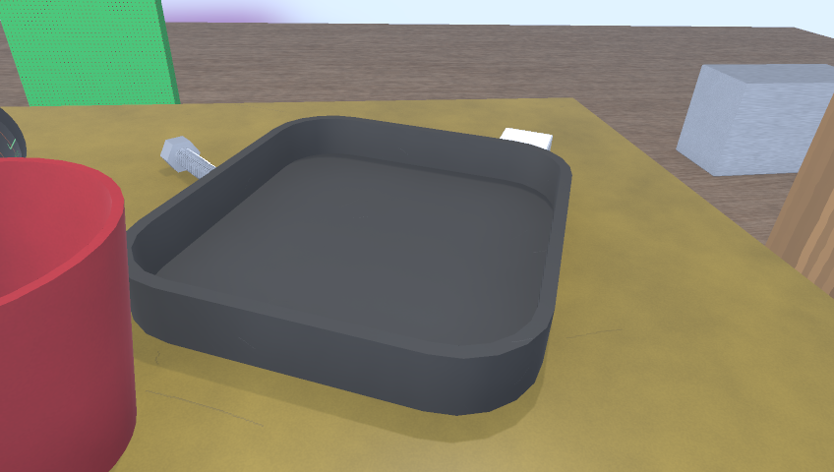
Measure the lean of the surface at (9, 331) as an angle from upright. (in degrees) 9 deg.
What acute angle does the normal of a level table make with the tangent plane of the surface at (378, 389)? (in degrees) 0 deg.
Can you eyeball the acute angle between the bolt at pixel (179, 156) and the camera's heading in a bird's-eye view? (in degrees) 46 deg.
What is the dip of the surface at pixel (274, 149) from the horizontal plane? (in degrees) 90 deg.
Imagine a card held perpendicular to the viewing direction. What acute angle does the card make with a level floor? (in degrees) 58 deg.
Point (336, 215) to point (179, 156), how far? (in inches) 4.5 inches.
